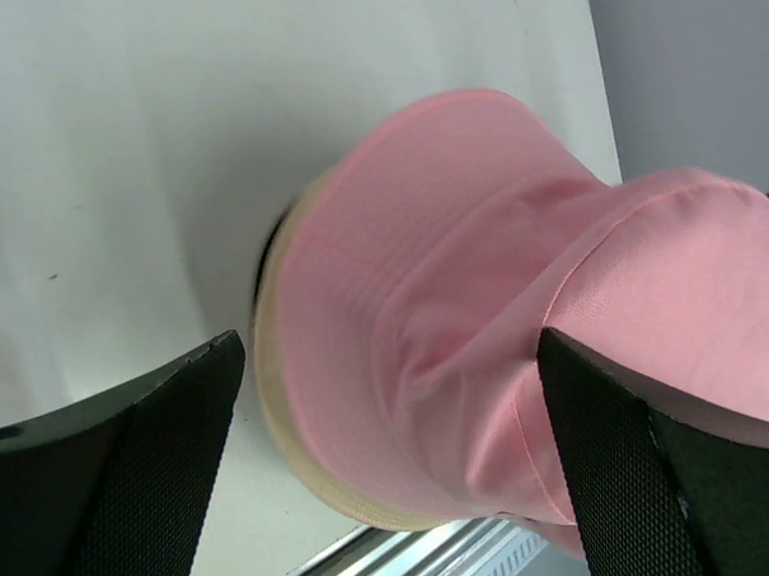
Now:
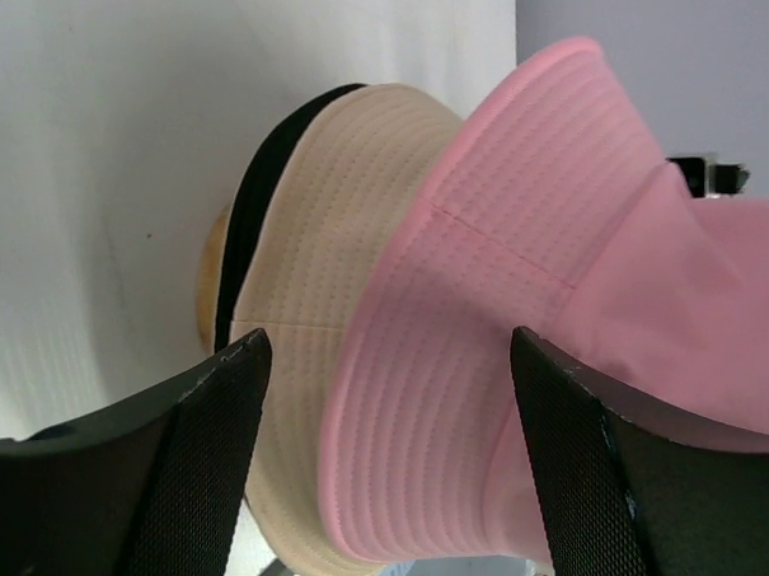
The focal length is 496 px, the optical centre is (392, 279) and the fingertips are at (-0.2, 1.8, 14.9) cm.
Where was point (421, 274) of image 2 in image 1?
[298, 283]
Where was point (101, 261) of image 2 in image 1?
[188, 290]
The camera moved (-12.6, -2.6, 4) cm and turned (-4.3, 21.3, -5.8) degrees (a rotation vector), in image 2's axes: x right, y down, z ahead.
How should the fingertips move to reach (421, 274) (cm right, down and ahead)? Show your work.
Match in image 1: (298, 283)
Lens distortion: small
Without the rotation = (298, 283) rotated by (4.3, -21.3, 5.8) degrees = (83, 221)
Shift in x = 83 - 421 = -338 px
Pixels from centre = 83 - 392 = -309 px
Depth = (focal length · move right - pixels from centre · move ahead) / shift = (496 · (-12.6) - (-309) · 4) / (-338) = (-6249.6 - (-1236)) / (-338) = -5013.6 / (-338) = 14.8 cm
Right of the camera = (x - centre x) · depth / focal length = (421 - 392) · 14.8 / 496 = 0.9 cm
Down from the camera = (y - centre y) · depth / focal length = (274 - 279) · 14.8 / 496 = -0.1 cm
From the fingertips = (right, down, depth) - fingertips = (0.9, -0.1, 14.8) - (-0.2, 1.8, 14.9) = (1.1, -1.9, -0.1) cm
If I closed now, would that point be between the fingertips? maybe
